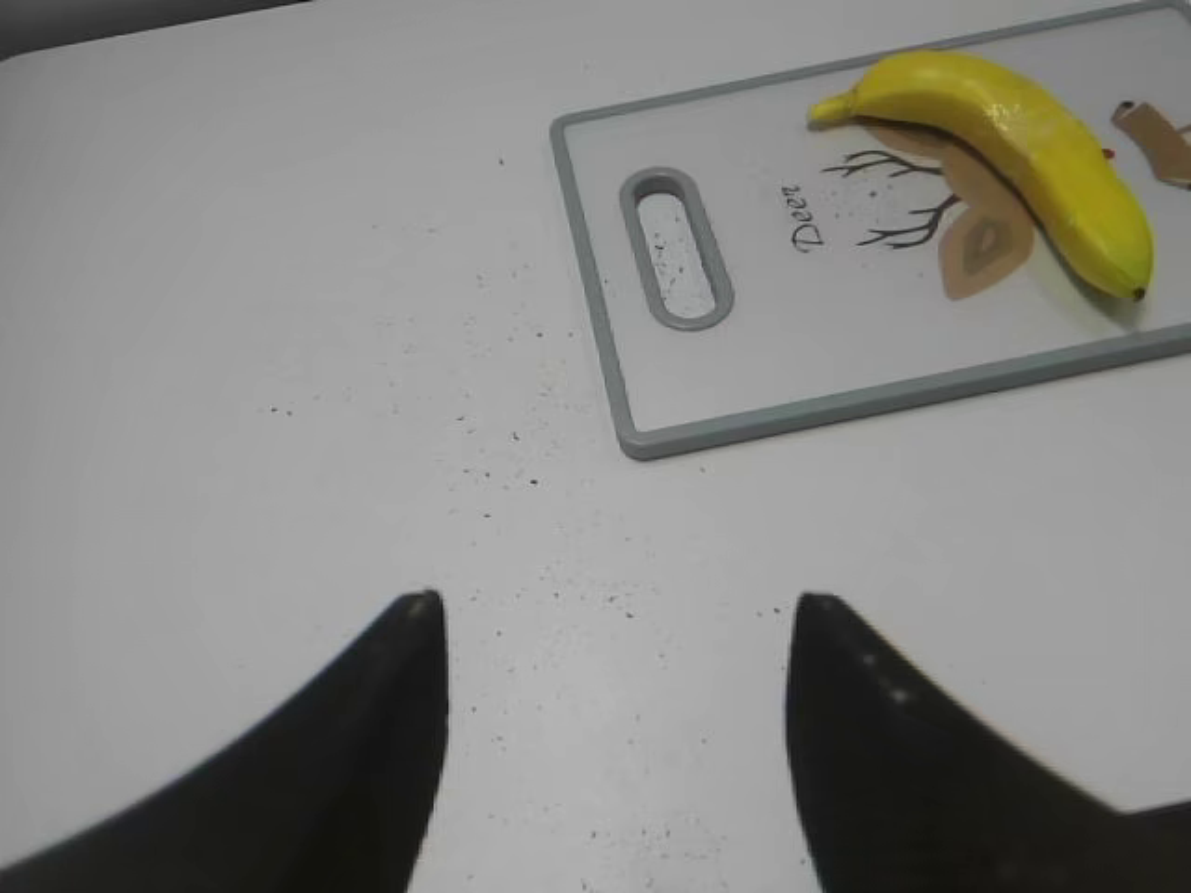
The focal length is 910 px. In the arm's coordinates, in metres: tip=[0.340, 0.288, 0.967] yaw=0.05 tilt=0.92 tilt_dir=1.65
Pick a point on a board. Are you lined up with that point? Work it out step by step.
Board: pixel (624, 399)
Going straight down, the gripper lands at: (636, 871)
Gap right in the picture ≈ -0.003 m
Gap up in the picture ≈ 0.186 m
Picture right, in the arm's axes = (cos(yaw), sin(yaw)) = (cos(0.05), sin(0.05)) = (0.999, 0.050)
Picture up, in the arm's axes = (-sin(yaw), cos(yaw)) = (-0.050, 0.999)
Move = gap right · picture right + gap up · picture up = -0.003 · (0.999, 0.050) + 0.186 · (-0.050, 0.999) = (-0.012, 0.186) m
New position = tip + move = (0.340, 0.288) + (-0.012, 0.186) = (0.328, 0.474) m
Distance to move = √((-0.012)² + 0.186²) = 0.186 m
Lined up (within 0.02 m)? 0.186 ≥ 0.02, so no
